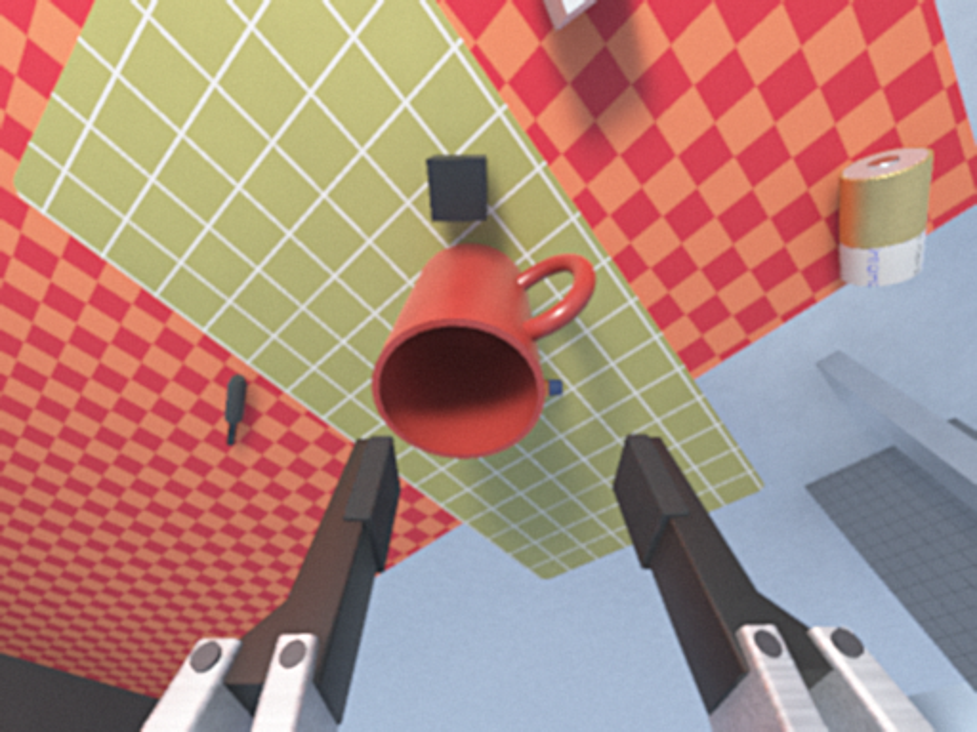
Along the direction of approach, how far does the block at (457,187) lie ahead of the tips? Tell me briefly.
Roughly 120 millimeters.
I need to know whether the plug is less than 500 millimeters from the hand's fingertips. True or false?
true
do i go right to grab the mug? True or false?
false
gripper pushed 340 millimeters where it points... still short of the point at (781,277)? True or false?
false
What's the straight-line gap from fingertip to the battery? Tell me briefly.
Roughly 228 millimeters.
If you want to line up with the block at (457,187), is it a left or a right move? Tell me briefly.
For the block at (457,187), it's left.
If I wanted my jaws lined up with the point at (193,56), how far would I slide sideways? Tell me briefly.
146 millimeters left.
